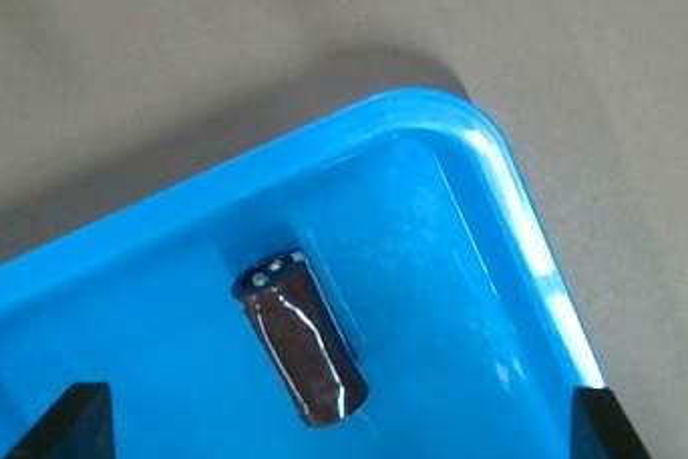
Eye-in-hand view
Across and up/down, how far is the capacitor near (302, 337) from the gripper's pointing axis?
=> 2.1 cm left, then 2.1 cm down
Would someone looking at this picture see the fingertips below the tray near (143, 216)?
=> yep
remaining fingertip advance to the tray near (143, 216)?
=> 9.8 cm
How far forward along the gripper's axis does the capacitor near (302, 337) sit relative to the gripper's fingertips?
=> 11.3 cm
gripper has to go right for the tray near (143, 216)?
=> nope
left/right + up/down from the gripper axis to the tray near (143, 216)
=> 7.2 cm left, then 2.6 cm up
